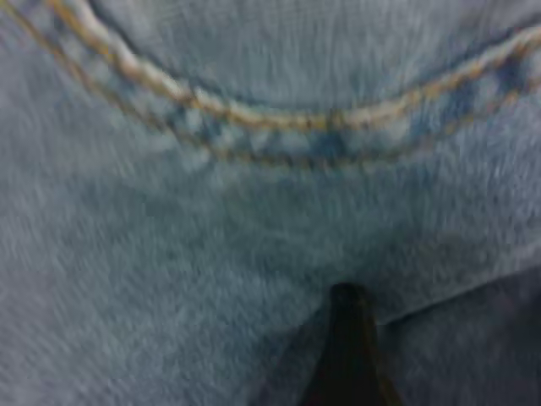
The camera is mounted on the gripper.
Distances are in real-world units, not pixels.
Prompt: Can you measure point 361,311 to point 373,345?
Response: 1.2 cm

Prompt: How far is point 461,174 from me, looking through this camera?
Response: 11.7 cm

Prompt: What's the depth of point 373,345 in this frame?
Response: 9.9 cm

Prompt: What is the distance between the camera and point 346,375?
Response: 8.8 cm

Prompt: camera to point 361,311 distance pls
Response: 11.1 cm

Prompt: How far away from the viewer does point 353,333 sit?
Response: 10.2 cm

